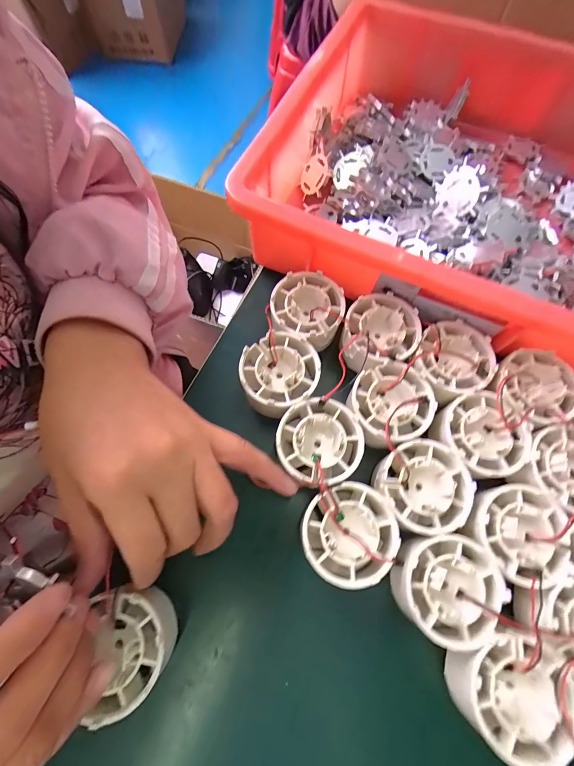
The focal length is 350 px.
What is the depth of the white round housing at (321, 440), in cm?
21.3
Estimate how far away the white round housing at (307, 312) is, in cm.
24.8
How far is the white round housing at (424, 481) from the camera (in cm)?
20.6
